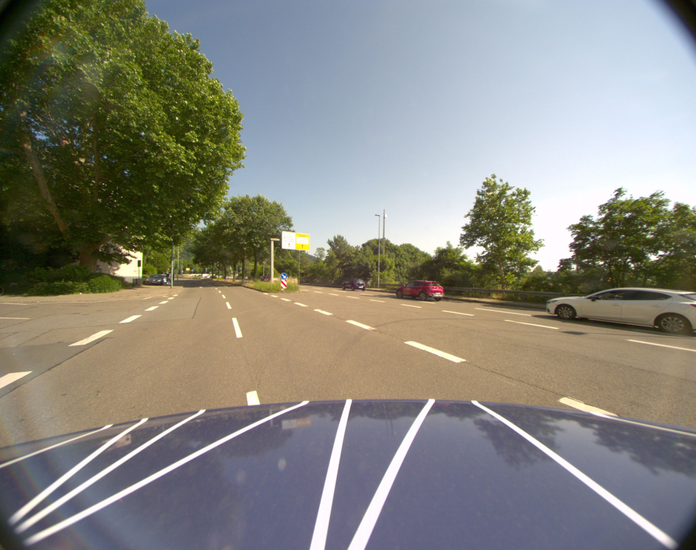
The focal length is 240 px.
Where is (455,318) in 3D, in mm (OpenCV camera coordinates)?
(4355, 1690, 10069)

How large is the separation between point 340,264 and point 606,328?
131 ft

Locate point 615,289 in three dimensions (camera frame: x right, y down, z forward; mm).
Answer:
(14874, 645, 13647)

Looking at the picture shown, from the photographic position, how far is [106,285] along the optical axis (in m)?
17.9

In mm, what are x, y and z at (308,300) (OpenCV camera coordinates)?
(-2698, 1473, 16079)

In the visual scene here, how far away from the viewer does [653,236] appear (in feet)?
42.3

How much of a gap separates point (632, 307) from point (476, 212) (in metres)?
14.3

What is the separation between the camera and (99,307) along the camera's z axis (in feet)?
40.4

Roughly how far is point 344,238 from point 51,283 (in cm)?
3686

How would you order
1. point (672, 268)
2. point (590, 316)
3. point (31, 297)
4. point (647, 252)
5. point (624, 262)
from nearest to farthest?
point (590, 316), point (672, 268), point (647, 252), point (624, 262), point (31, 297)

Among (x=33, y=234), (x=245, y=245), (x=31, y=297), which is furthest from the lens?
(x=245, y=245)

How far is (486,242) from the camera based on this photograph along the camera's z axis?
22.7 m

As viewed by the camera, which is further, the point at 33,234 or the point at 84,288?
the point at 33,234

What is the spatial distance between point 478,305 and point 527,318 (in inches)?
233

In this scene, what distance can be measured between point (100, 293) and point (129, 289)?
5.67 m

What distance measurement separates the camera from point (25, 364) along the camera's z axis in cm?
453

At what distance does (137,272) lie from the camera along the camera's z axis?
33.0m

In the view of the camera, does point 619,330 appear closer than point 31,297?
Yes

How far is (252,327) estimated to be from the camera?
7664 millimetres

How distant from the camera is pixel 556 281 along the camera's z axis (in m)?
16.8

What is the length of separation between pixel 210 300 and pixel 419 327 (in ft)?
44.3

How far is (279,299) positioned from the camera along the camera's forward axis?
1664cm

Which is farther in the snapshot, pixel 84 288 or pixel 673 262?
pixel 84 288
